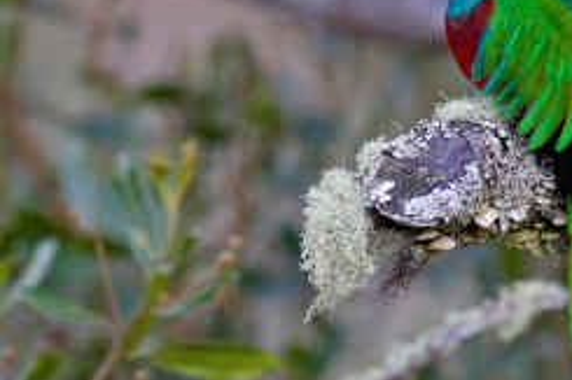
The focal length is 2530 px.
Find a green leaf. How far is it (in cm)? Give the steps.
Location: (213, 362)
Endpoints: (141, 357), (278, 364)
Size in pixels = √((278 − 141)² + (364 − 357)²) = 137 px
Real size ≈ 10.6 cm
Distance from the camera = focal length × real size ÷ size in pixels = 2530 × 10.6 ÷ 137 = 195.8 cm
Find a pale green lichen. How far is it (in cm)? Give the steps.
Location: (337, 238)
Endpoints: (332, 306), (339, 169)
Size in pixels = √((339 − 332)² + (306 − 169)²) = 137 px
Real size ≈ 8.1 cm
Distance from the camera = focal length × real size ÷ size in pixels = 2530 × 8.1 ÷ 137 = 149.6 cm
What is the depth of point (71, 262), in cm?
241.5
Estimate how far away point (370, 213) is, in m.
1.48
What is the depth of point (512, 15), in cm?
164.8
